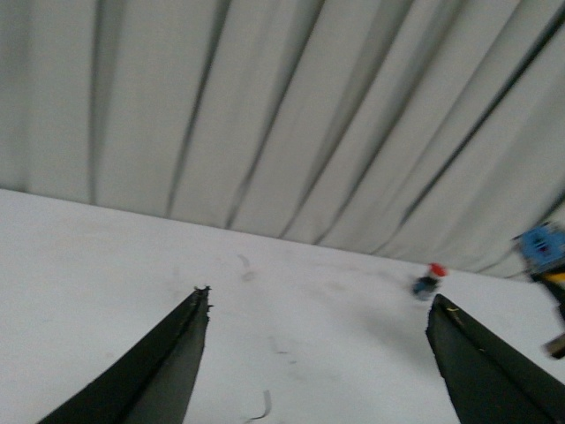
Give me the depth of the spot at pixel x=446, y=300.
3.7 in
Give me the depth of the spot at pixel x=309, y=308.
23.1 in
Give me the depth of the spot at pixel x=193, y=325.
3.4 in
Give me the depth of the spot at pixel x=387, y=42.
20.0 in
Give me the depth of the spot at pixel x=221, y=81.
19.7 in
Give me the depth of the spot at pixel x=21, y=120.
19.6 in
